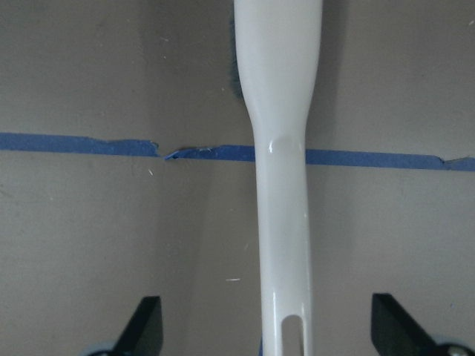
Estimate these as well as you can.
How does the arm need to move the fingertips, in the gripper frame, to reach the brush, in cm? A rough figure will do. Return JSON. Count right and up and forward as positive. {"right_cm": 0, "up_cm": 12, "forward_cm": -1}
